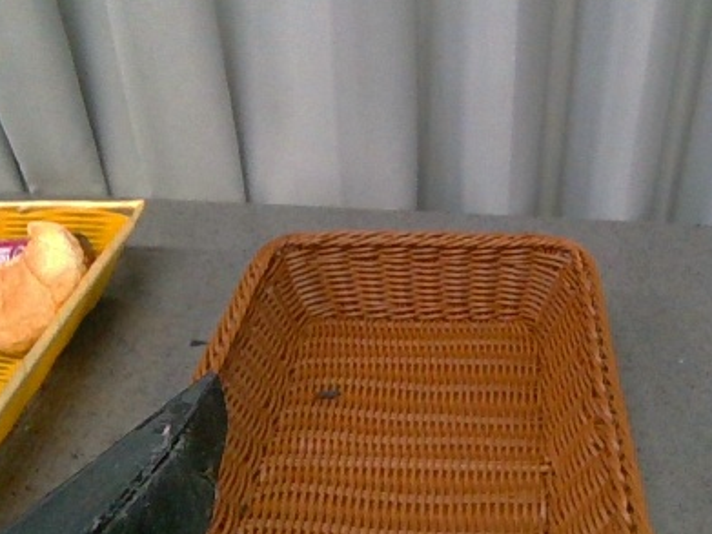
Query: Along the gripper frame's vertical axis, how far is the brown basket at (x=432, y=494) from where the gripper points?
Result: down 26.8 cm
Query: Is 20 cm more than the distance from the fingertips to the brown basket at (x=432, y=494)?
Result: nope
